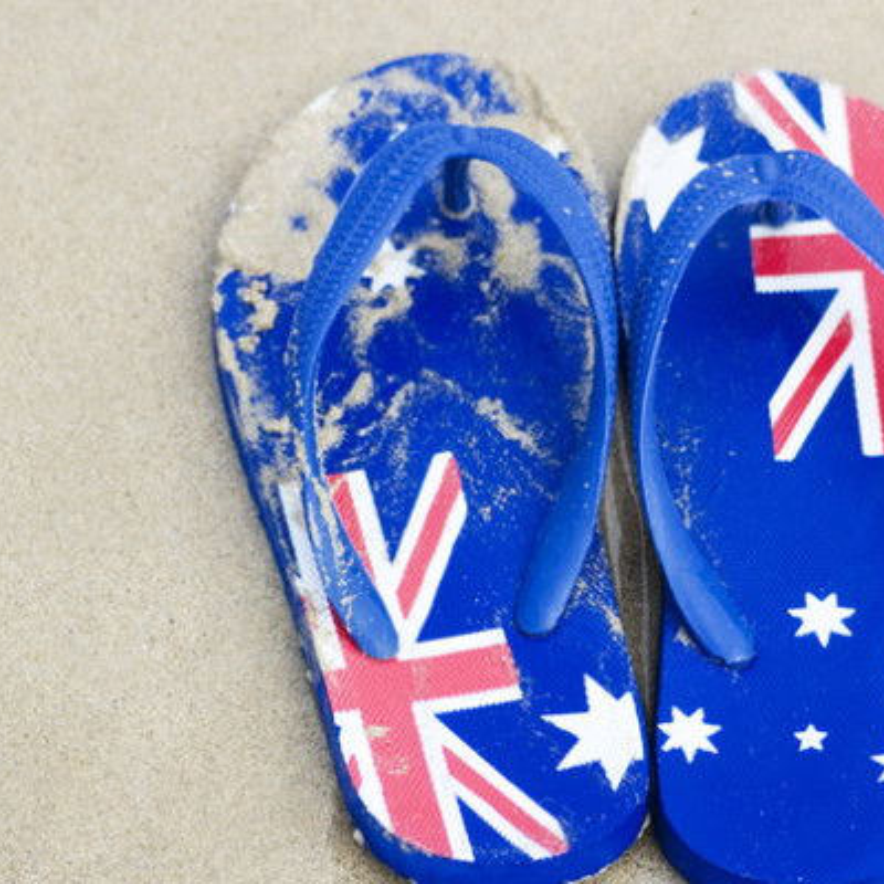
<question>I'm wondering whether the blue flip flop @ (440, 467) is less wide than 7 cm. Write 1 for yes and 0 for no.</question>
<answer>0</answer>
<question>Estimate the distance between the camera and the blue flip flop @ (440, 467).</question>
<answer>77.0 cm</answer>
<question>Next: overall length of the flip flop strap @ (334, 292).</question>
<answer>14.2 cm</answer>
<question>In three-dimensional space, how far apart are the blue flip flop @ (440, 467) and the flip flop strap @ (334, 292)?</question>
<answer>7.0 cm</answer>
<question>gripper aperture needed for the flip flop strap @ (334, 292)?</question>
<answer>8.7 cm</answer>
